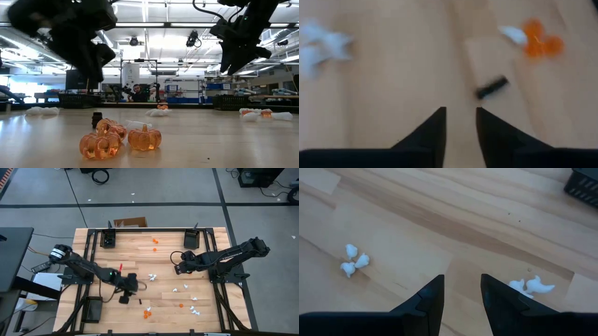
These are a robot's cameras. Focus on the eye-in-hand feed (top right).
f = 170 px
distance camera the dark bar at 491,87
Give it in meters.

0.184 meters

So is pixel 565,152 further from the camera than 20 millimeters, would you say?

yes

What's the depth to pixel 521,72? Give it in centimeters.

19.4 centimeters

